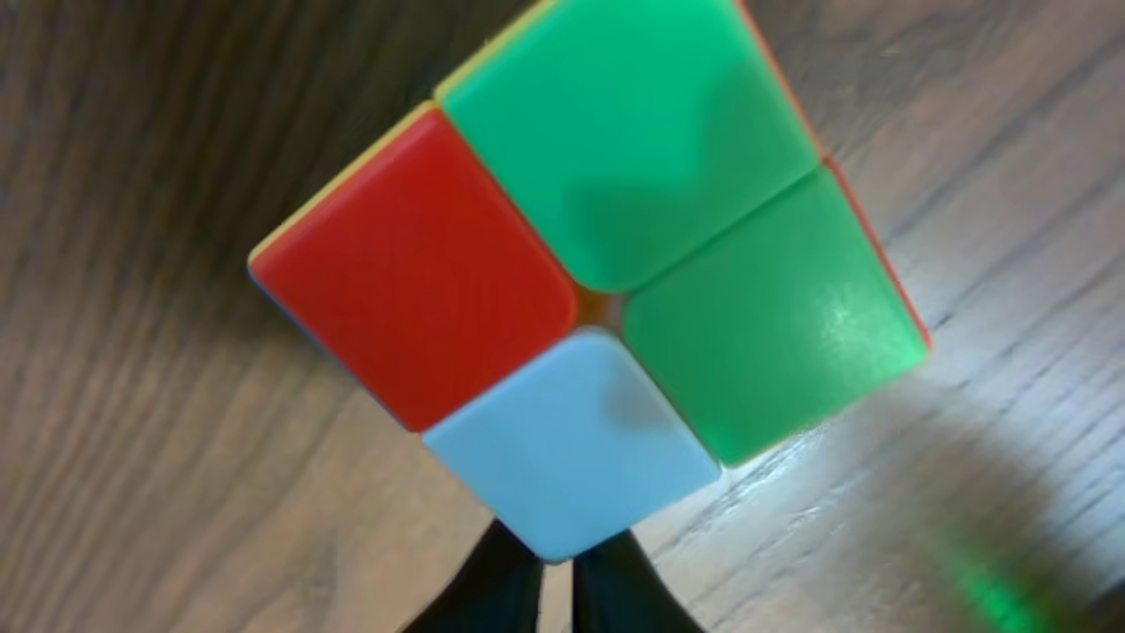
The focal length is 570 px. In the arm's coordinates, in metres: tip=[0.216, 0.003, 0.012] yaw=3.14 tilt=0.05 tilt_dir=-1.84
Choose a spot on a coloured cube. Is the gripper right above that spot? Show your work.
Coloured cube: at (598, 264)
Where the gripper would land: (555, 428)
Error right in the image ~ 0.005 m
Error up in the image ~ 0.049 m
Image right, in the arm's axes = (cos(yaw), sin(yaw)) = (cos(3.14), sin(3.14)) = (-1.000, 0.002)
Image up, in the arm's axes = (-sin(yaw), cos(yaw)) = (-0.002, -1.000)
Move = error right * image right + error up * image up = 0.005 * (-1.000, 0.002) + 0.049 * (-0.002, -1.000) = (-0.005, -0.049) m
Goal = tip + move = (0.216, 0.003) + (-0.005, -0.049) = (0.211, -0.046) m
Distance to move = sqrt((-0.005)**2 + (-0.049)**2) = 0.049 m
Lined up (within 0.02 m)? 0.049 >= 0.02, so no
